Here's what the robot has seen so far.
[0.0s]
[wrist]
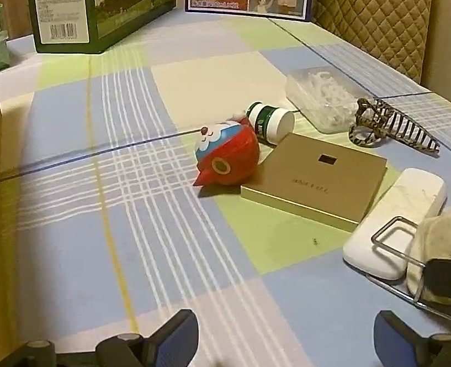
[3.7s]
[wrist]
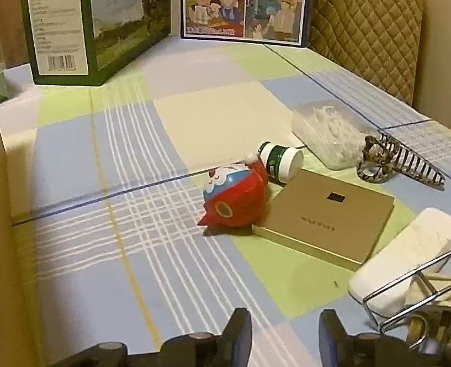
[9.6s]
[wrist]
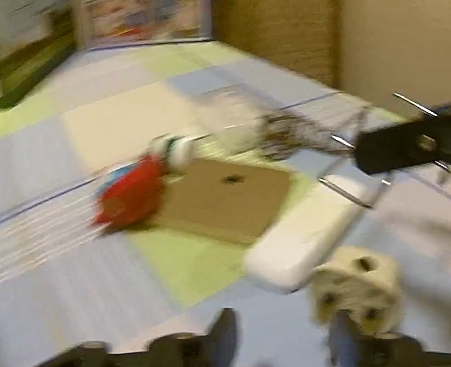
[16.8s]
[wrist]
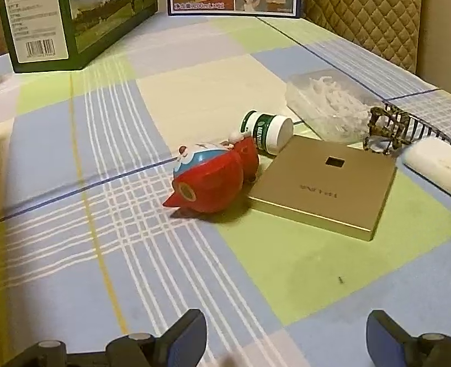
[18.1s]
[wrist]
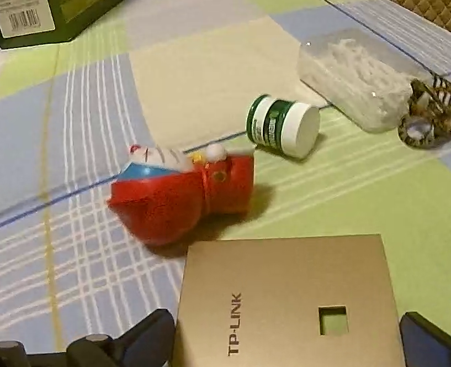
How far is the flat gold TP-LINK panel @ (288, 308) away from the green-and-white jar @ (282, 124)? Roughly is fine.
11 centimetres.
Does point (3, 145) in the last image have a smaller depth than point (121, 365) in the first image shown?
No.
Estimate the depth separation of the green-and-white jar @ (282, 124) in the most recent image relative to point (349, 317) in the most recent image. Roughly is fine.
8 centimetres.
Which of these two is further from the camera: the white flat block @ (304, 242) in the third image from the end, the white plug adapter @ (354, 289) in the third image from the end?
The white flat block.
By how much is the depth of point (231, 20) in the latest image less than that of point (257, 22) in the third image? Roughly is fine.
44 centimetres.
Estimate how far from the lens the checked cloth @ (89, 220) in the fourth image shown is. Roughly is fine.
28 centimetres.
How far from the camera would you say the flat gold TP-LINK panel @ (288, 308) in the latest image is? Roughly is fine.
15 centimetres.
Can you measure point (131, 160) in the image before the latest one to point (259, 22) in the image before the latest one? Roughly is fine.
39 centimetres.
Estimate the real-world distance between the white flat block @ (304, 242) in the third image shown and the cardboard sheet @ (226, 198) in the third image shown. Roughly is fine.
8 centimetres.
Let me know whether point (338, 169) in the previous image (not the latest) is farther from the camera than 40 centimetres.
No.
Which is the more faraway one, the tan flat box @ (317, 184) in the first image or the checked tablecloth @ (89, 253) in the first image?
The tan flat box.
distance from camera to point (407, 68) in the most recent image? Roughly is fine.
26 centimetres.
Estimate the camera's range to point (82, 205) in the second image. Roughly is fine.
34 centimetres.
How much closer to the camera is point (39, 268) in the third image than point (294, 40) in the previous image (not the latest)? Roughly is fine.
27 centimetres.
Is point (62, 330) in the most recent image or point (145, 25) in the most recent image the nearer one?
Point (62, 330) in the most recent image.
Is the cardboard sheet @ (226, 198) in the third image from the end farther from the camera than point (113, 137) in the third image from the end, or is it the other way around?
Point (113, 137) in the third image from the end.
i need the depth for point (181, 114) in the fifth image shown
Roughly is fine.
28 centimetres.
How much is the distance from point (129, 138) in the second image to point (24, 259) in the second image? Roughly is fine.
18 centimetres.
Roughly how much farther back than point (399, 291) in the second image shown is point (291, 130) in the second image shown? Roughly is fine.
20 centimetres.
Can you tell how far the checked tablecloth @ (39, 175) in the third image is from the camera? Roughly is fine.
37 centimetres.
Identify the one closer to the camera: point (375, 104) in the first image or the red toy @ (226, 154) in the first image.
The red toy @ (226, 154) in the first image.
